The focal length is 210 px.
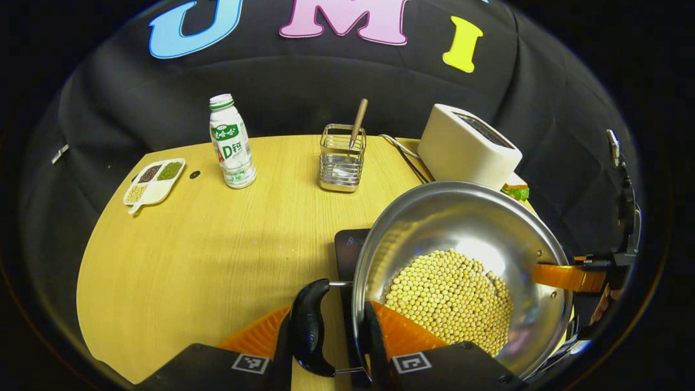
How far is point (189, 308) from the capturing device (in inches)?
7.09

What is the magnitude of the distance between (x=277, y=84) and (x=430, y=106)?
0.493 metres

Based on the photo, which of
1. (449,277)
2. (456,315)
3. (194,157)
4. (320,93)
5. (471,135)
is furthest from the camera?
(320,93)

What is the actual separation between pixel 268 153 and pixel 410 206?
15.80 inches

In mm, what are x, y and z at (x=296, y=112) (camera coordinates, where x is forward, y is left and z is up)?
(569, 146, 288)

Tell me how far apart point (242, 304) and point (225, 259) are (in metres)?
0.084

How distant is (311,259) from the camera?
0.274 metres

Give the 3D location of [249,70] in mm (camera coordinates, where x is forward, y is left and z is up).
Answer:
(429, 254, 399)

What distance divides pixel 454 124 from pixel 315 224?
318mm

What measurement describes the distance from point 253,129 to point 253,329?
2.070 ft

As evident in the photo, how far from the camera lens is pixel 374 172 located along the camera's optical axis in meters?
0.442

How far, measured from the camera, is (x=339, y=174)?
361 mm

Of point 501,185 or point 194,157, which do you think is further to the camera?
point 194,157

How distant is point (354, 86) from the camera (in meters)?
0.536

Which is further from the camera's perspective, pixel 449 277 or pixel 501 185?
pixel 501 185

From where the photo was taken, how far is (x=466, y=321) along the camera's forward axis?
0.157 meters

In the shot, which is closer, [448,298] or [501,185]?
[448,298]

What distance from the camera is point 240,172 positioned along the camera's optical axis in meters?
0.345

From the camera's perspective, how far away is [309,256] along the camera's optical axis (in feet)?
0.913

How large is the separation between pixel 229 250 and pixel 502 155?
456mm

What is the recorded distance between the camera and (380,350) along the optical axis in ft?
0.233

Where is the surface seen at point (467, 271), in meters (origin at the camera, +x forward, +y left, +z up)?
(0.207, -0.149, -0.100)

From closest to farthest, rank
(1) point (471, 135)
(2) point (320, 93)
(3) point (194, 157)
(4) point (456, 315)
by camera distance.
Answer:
1. (4) point (456, 315)
2. (1) point (471, 135)
3. (3) point (194, 157)
4. (2) point (320, 93)
